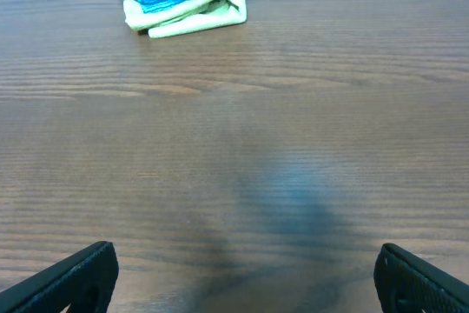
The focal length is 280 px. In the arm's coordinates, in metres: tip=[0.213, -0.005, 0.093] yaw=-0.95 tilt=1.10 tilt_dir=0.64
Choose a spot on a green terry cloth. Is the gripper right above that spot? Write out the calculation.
Green terry cloth: pixel (195, 16)
Where the gripper would land: (245, 308)
Offset right in the image ≈ -0.065 m
Offset up in the image ≈ 0.334 m
Image right, in the arm's axes = (cos(yaw), sin(yaw)) = (cos(-0.95), sin(-0.95)) = (0.582, -0.813)
Image up, in the arm's axes = (-sin(yaw), cos(yaw)) = (0.813, 0.582)
Move = offset right × image right + offset up × image up = -0.065 × (0.582, -0.813) + 0.334 × (0.813, 0.582) = (0.234, 0.247) m
Goal = tip + move = (0.213, -0.005) + (0.234, 0.247) = (0.447, 0.242) m
Distance to move = √(0.234² + 0.247²) = 0.340 m
Lined up (within 0.02 m)? 0.340 ≥ 0.02, so no
